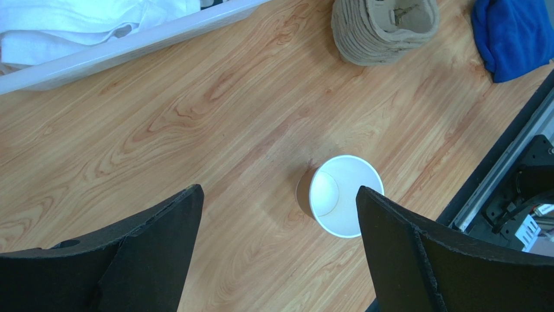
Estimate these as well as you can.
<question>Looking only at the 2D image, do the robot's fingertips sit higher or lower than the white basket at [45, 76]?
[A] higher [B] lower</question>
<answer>B</answer>
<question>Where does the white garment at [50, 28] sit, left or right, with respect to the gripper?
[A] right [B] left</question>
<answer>B</answer>
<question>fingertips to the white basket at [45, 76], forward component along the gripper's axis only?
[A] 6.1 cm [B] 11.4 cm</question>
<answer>B</answer>
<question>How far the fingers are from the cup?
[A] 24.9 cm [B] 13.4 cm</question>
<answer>A</answer>
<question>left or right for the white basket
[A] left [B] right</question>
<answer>A</answer>
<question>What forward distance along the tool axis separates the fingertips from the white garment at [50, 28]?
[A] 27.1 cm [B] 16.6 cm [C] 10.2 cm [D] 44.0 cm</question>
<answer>B</answer>
